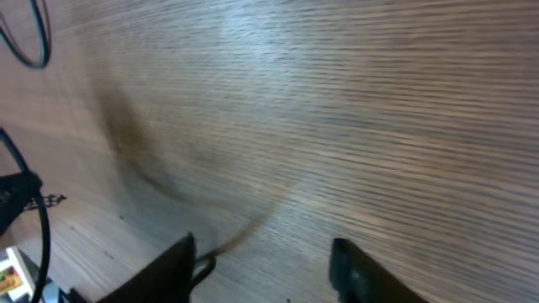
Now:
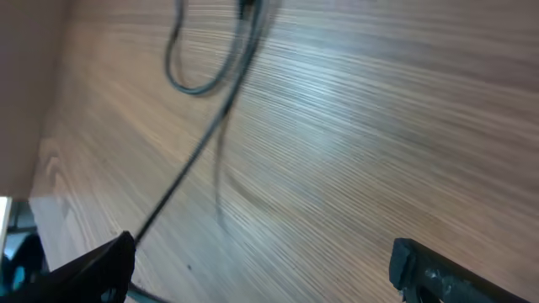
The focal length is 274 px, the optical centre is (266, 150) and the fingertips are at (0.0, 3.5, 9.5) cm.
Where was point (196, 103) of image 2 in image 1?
[47, 72]
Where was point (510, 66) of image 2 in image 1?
out of view
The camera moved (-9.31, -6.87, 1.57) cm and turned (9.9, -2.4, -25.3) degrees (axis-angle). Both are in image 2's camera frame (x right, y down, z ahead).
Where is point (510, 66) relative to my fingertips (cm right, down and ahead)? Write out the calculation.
Match in image 1: out of view, so can't triangulate
Depth by eye: about 12.4 cm
Right of the camera: about 11.2 cm
Down from the camera: about -3.9 cm
From the fingertips = (right, down, depth) - fingertips = (11.2, -3.9, 12.4) - (0.0, 3.5, 9.5) = (11.2, -7.4, 2.9) cm
Would the fingertips close on that exact spot? no
